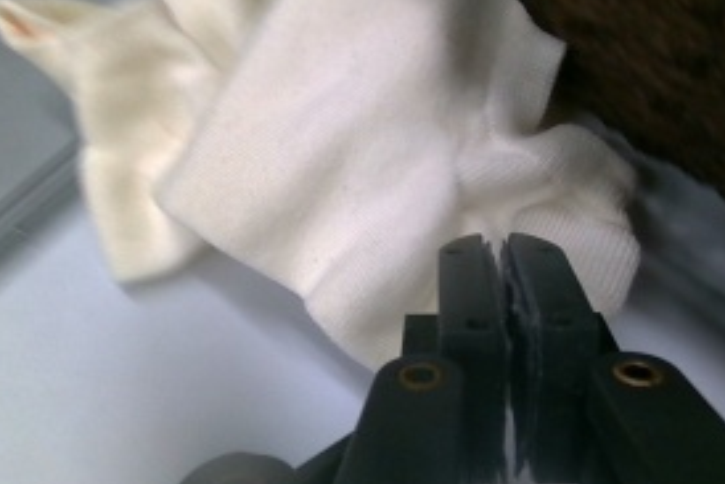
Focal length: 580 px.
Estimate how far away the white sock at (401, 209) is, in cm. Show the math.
Actual size ≈ 7.5 cm
Edges: (315, 319), (541, 32)
Size in pixels = √((541 − 315)² + (319 − 32)²) = 365 px
Distance from the camera = focal length × actual size ÷ size in pixels = 580 × 7.5 ÷ 365 = 11.9 cm
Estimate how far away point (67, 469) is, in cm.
13.2
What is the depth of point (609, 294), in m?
0.11
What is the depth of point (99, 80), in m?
0.14
